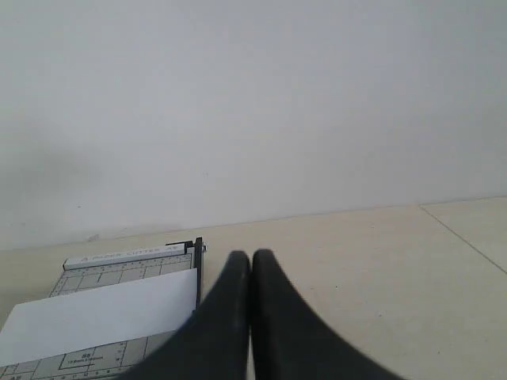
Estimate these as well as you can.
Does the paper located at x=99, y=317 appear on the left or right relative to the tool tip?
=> Left.
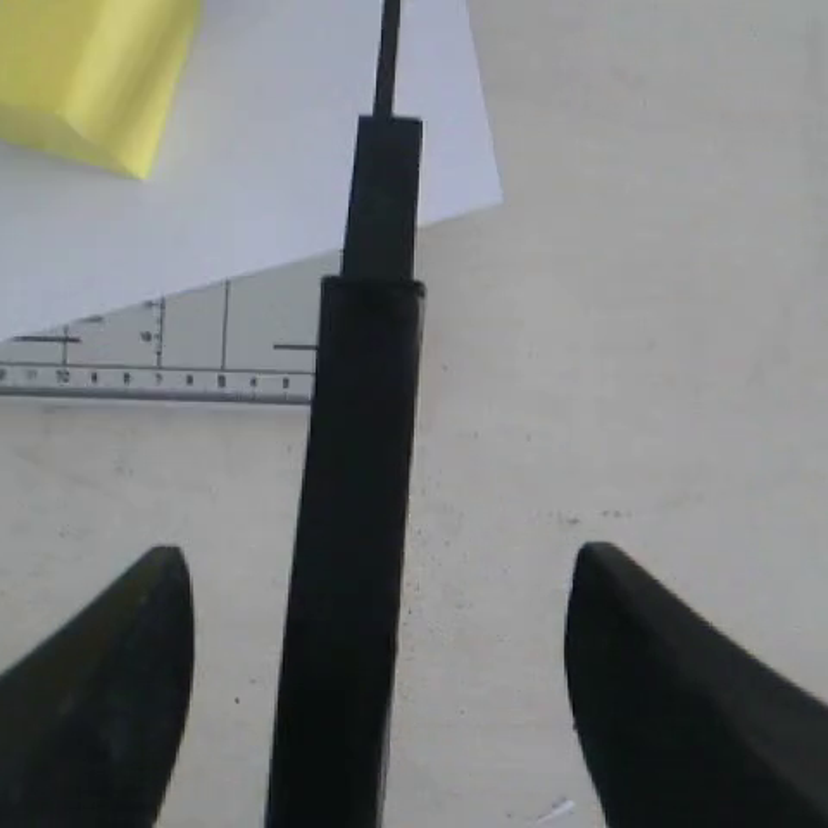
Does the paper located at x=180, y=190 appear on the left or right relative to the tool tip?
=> Left.
